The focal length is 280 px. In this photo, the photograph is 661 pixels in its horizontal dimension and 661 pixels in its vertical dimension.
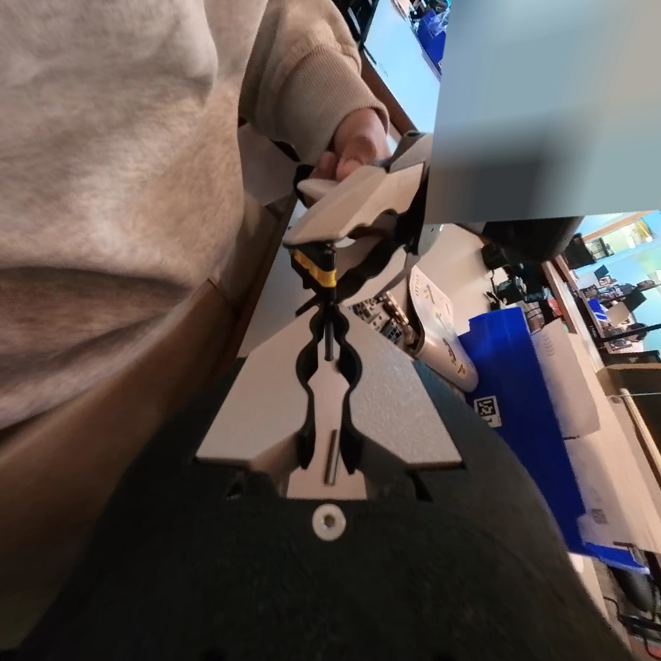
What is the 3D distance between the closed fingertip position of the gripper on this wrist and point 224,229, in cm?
8.4

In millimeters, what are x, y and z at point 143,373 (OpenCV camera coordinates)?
(-112, 26, 165)

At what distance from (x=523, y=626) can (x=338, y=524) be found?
2.9cm

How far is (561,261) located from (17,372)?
2977mm

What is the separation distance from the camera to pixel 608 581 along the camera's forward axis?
2.445 metres

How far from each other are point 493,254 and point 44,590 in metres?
0.933

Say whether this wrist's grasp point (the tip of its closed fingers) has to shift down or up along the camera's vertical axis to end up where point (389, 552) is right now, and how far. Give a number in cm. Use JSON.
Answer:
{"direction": "down", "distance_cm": 5.1}

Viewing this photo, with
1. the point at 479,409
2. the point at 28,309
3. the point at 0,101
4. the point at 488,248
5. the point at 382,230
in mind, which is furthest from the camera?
the point at 488,248

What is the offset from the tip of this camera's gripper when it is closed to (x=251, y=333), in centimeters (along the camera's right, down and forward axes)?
(-5.8, 1.7, 5.1)

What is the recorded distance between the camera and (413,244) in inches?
8.05

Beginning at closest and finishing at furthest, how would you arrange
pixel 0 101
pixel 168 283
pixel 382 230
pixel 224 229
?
pixel 0 101 → pixel 168 283 → pixel 224 229 → pixel 382 230

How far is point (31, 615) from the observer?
12.1 centimetres

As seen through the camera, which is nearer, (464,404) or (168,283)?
(464,404)

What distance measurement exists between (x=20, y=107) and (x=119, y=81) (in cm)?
2.9

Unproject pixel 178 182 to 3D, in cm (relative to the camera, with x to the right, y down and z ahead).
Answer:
(-7.6, -7.4, 13.9)

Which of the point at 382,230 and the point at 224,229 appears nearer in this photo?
the point at 224,229

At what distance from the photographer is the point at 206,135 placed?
15.6cm

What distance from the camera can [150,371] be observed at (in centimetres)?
16.8

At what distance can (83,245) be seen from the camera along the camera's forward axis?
9.2cm

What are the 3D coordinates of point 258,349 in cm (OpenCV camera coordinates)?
(-2.6, 0.7, 9.9)

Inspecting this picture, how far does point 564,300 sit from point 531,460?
210.8 cm

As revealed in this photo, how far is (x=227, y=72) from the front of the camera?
165mm

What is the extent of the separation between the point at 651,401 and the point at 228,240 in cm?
59.5

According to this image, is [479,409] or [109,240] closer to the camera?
[109,240]

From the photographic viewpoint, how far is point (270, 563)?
1.76 inches

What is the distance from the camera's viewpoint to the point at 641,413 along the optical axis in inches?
15.57

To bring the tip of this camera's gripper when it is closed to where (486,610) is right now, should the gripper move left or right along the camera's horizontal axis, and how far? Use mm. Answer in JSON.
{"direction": "right", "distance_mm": 23}
